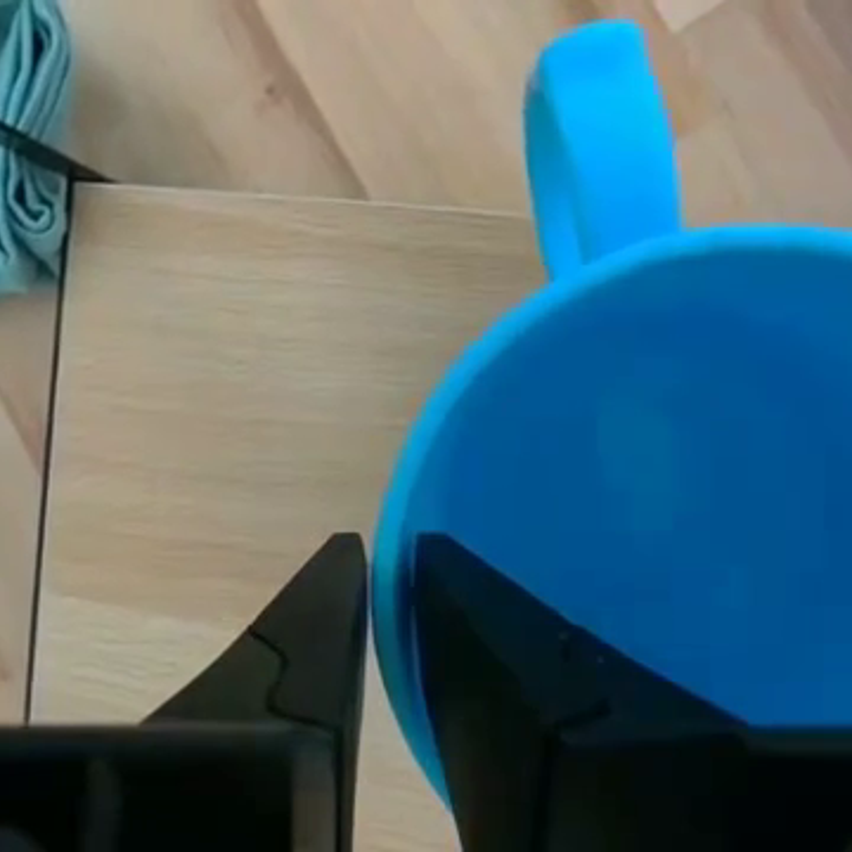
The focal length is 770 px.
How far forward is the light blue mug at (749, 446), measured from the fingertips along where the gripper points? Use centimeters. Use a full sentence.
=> The remaining forward travel before the fingers are even with the light blue mug at (749, 446) is 2.8cm.
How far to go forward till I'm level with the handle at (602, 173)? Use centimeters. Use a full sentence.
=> The remaining forward travel before the fingers are even with the handle at (602, 173) is 0.6cm.
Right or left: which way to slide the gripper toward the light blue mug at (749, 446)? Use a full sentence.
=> Measured against the claw, the light blue mug at (749, 446) lies right.
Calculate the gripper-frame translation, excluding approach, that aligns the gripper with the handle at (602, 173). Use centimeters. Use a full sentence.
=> The lateral and vertical move bringing the gripper in line with the handle at (602, 173) is 2.5cm to the right and 5.2cm up.
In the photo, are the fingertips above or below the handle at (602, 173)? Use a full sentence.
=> In the photo, the fingertips are below the handle at (602, 173).
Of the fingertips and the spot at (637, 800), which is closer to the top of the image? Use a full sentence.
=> The fingertips are nearer the top of the image than the spot at (637, 800).
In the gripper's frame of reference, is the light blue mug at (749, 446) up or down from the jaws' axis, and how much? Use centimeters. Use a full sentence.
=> To bring the jaws onto the light blue mug at (749, 446) vertically in the wrist view, the gripper should travel 0.7cm up.
